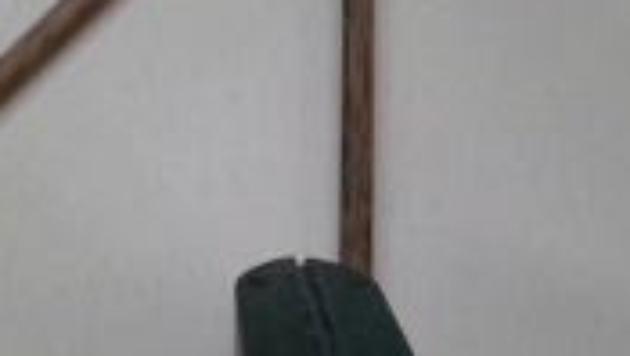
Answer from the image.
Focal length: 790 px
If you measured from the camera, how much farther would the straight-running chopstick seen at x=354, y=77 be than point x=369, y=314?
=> ~0.077 m
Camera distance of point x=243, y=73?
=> ~0.165 m
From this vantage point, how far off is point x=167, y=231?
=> ~0.153 m
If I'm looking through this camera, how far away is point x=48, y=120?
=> ~0.164 m
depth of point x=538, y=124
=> ~0.156 m
